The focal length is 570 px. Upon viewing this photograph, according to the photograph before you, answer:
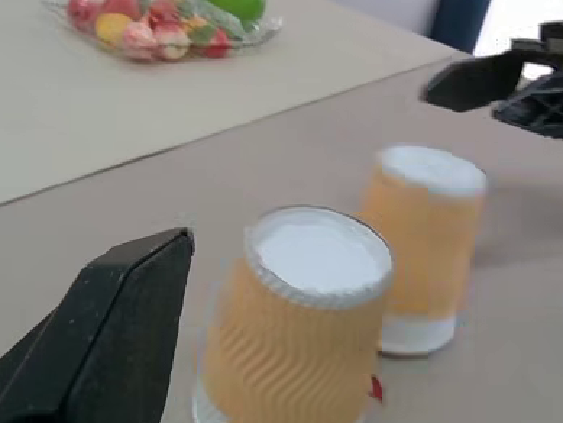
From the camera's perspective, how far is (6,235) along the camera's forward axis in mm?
302

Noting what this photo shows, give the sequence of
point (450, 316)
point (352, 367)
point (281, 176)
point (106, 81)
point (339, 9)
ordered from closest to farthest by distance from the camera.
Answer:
point (352, 367) → point (450, 316) → point (281, 176) → point (106, 81) → point (339, 9)

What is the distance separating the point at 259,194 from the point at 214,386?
175mm

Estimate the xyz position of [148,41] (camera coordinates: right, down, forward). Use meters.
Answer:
(-0.119, -0.154, 0.528)

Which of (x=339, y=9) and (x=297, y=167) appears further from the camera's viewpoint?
(x=339, y=9)

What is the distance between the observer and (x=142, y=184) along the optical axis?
0.364 metres

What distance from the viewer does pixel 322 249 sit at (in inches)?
7.78

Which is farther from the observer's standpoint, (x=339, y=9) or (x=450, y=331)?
(x=339, y=9)

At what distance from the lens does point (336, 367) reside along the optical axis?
0.679 ft

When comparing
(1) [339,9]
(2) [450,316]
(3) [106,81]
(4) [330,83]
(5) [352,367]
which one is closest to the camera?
(5) [352,367]

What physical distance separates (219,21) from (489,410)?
0.449 m

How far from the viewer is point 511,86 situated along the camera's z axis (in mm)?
343

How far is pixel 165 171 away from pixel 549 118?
0.781 ft

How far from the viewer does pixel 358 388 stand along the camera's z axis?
220 millimetres

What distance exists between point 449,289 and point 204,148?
0.220m

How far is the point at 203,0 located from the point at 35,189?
0.337 m

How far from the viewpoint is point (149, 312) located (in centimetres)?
8.3

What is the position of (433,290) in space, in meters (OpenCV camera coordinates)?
(0.070, 0.037, 0.258)

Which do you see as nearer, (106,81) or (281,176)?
(281,176)

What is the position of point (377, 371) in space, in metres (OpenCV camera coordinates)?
(0.046, 0.077, 0.270)

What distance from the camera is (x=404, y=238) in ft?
0.826

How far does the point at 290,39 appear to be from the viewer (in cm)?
68.3
